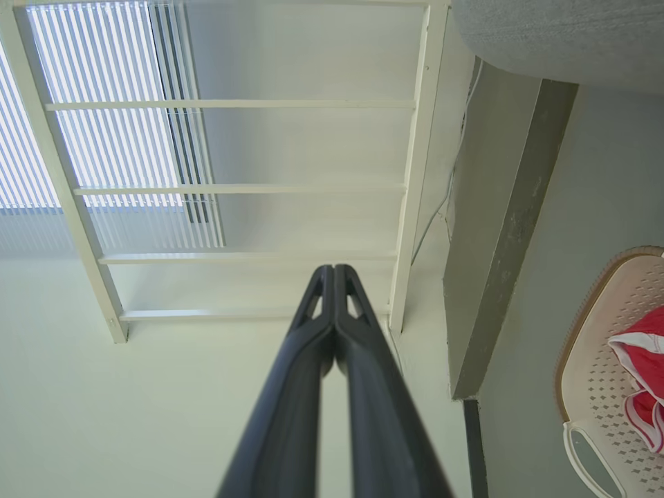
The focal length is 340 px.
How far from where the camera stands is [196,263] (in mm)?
1039

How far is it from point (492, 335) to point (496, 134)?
51.3cm

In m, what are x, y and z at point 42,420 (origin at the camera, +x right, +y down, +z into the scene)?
(-0.855, 0.509, 0.946)

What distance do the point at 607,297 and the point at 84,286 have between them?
4.439 feet

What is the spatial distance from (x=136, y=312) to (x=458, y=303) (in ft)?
3.23

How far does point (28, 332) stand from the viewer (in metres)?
1.03

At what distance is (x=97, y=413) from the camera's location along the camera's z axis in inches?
37.90

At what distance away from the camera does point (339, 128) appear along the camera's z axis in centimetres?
101.8

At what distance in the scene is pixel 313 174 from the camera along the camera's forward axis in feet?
3.54

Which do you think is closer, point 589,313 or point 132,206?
point 589,313

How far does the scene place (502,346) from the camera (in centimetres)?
89.3

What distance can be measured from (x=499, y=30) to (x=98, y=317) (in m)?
1.26

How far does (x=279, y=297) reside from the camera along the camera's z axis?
108.3cm

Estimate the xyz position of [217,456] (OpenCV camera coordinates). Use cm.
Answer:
(-32.1, 58.5, 93.4)

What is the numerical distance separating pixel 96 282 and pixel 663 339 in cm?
117.2

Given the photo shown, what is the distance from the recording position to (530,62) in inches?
11.88

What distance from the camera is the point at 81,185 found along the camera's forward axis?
0.87 meters

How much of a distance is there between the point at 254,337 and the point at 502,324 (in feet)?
2.35

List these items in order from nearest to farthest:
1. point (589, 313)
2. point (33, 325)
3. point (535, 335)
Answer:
1. point (589, 313)
2. point (535, 335)
3. point (33, 325)

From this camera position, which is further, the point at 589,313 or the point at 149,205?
the point at 149,205

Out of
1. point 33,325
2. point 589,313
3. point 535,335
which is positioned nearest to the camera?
point 589,313

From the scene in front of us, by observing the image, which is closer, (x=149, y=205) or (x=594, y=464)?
(x=594, y=464)

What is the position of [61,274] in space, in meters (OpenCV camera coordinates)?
(-0.916, 0.088, 1.102)
